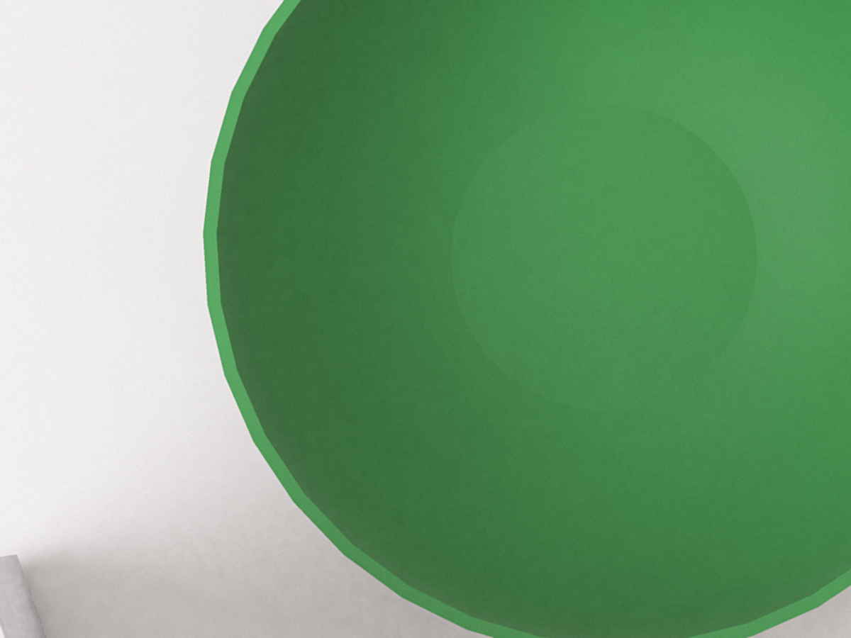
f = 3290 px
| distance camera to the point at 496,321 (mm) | 779 |
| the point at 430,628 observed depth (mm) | 781 |
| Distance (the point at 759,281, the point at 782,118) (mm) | 39 |
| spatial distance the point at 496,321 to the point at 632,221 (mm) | 40 |
